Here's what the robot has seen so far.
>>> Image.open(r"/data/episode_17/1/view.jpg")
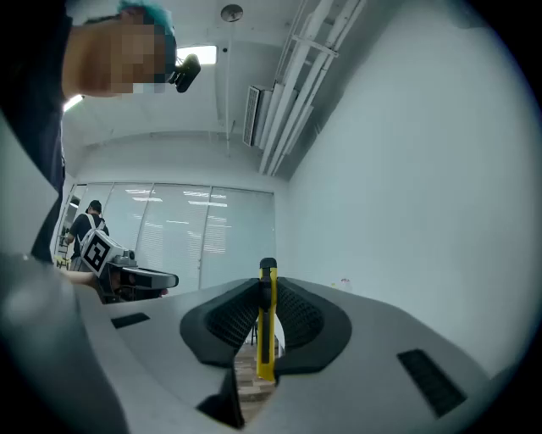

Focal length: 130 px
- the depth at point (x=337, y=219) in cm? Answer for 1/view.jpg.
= 110.7
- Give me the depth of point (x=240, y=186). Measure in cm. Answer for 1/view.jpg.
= 228.9
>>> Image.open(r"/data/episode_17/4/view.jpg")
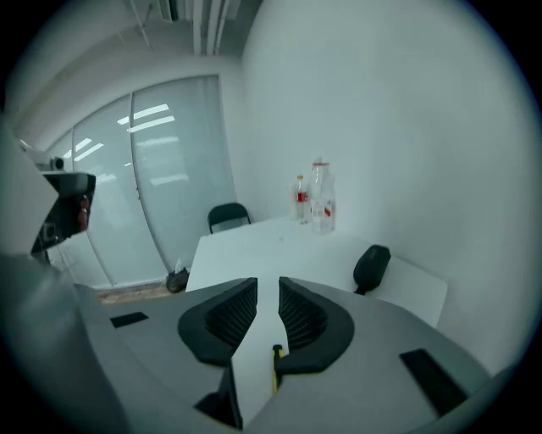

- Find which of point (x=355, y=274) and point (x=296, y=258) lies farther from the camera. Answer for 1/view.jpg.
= point (x=296, y=258)
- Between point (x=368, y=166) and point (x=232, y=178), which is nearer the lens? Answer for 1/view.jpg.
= point (x=368, y=166)
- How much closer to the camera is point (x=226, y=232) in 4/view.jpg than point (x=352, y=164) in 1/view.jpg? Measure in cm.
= 24.4
